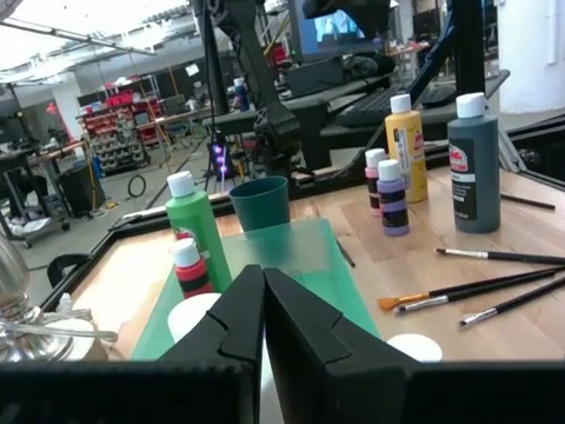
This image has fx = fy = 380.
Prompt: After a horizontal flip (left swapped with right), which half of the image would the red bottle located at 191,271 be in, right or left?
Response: right

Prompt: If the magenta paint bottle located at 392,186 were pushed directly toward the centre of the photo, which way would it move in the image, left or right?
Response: left

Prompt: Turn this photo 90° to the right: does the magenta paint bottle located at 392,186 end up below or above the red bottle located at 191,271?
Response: below

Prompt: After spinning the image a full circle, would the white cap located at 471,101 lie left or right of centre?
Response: right

